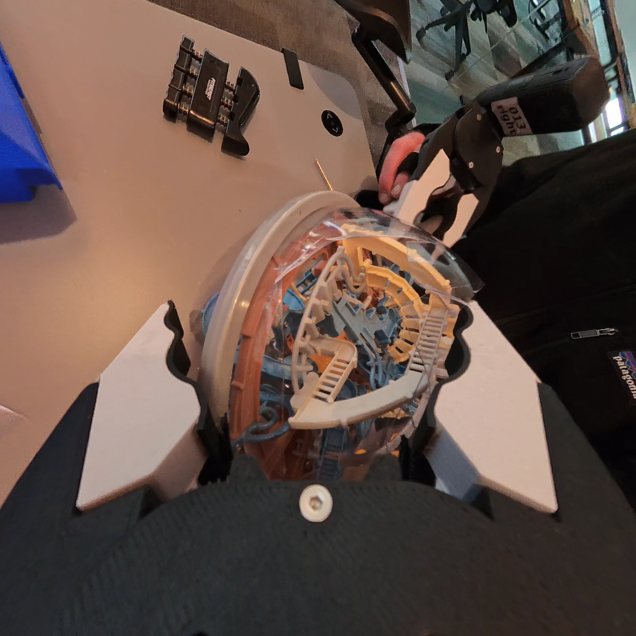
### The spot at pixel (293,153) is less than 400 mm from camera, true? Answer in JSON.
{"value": true}

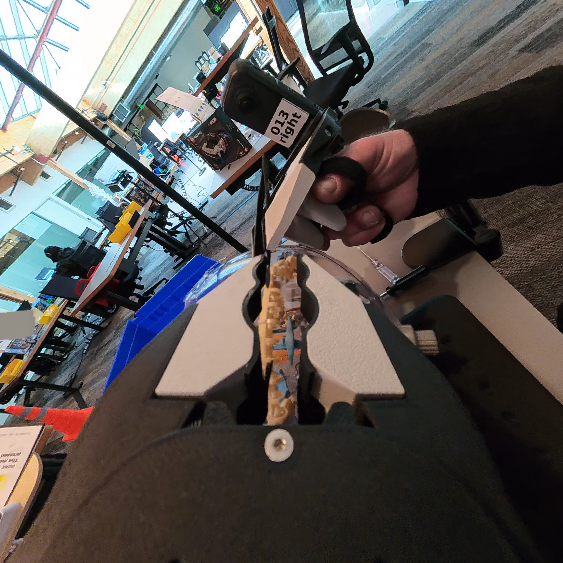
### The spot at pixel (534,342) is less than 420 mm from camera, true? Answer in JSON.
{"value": true}

